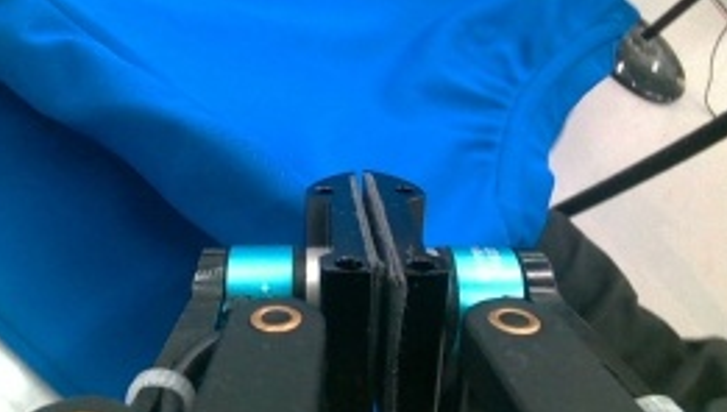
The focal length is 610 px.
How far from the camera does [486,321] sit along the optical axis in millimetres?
76

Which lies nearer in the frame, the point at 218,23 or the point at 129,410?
the point at 129,410

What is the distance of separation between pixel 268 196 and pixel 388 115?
0.077 metres

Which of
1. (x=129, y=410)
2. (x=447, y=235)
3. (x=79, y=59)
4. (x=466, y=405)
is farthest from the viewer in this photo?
(x=447, y=235)

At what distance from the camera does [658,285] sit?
1238mm

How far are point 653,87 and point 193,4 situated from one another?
1531mm

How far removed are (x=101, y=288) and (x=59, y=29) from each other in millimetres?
62

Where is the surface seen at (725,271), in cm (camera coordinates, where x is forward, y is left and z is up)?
(138.8, -78.4, -14.4)

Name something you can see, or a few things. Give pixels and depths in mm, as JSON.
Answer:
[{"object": "blue cloth", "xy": [204, 54], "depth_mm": 187}]

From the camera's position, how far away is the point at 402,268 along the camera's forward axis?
0.276 feet

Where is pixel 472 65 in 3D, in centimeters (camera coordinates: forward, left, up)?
(22.9, -3.9, 5.2)

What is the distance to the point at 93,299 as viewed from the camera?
0.137m

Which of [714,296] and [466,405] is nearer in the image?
[466,405]

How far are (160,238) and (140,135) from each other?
0.103ft

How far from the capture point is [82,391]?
5.02 inches

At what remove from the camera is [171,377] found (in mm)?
68

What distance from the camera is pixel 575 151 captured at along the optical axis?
1.264 meters

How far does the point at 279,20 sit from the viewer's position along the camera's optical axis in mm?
210
